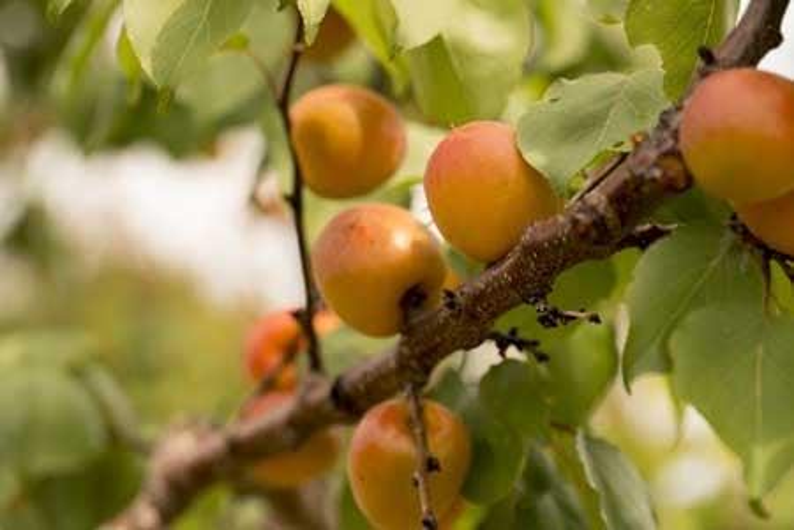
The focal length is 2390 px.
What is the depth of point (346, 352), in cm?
110.5
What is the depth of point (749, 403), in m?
0.753
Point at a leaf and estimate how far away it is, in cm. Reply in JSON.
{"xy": [683, 290], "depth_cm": 80.0}
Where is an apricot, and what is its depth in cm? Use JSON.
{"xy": [484, 189], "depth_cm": 80.7}
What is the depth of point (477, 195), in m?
0.808
